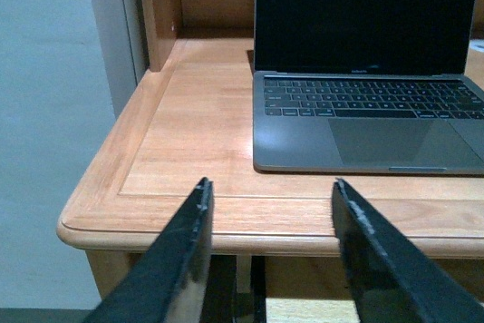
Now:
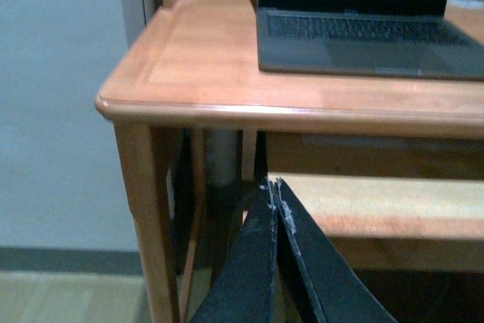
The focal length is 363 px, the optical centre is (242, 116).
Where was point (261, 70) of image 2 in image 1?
[256, 170]
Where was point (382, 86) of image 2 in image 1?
[401, 193]
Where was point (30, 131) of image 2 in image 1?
[13, 196]
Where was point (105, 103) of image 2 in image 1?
[68, 231]
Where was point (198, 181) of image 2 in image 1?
hidden
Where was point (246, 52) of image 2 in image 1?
[239, 139]
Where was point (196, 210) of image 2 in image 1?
hidden
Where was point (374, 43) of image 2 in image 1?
[388, 120]
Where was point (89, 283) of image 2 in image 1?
out of view
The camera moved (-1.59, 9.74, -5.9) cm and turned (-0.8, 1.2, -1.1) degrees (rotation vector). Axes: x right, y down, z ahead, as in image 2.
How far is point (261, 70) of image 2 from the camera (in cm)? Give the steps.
Match in image 1: (256, 170)
Lens distortion: small
Corrected for the turn = (256, 170) rotated by (0.8, -1.2, 1.1) degrees = (247, 165)
Disparity in y = 165 − 70 = 95 px
Pixels from centre = 165 − 116 = 49 px
Depth = (focal length × move down − pixels from centre × move ahead) / disparity = (363 × 9.74 − 49 × (-5.9)) / 95 = (3535.62 − (-289.1)) / 95 = 3824.72 / 95 = 40.3 cm
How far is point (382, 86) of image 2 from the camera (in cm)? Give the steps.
Match in image 1: (401, 193)
Lens distortion: small
Corrected for the turn = (401, 193) rotated by (0.8, -1.2, 1.1) degrees = (390, 190)
Disparity in y = 190 − 86 = 104 px
Pixels from centre = 190 − 116 = 74 px
Depth = (focal length × move down − pixels from centre × move ahead) / disparity = (363 × 9.74 − 74 × (-5.9)) / 104 = (3535.62 − (-436.6)) / 104 = 3972.22 / 104 = 38.2 cm
